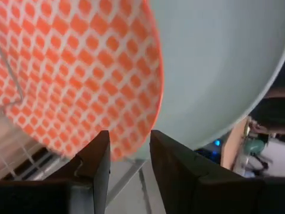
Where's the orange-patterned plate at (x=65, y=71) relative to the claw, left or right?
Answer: left
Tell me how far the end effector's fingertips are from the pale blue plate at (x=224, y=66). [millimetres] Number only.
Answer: 116
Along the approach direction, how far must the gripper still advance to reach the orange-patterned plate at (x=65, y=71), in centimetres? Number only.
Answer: 4.8
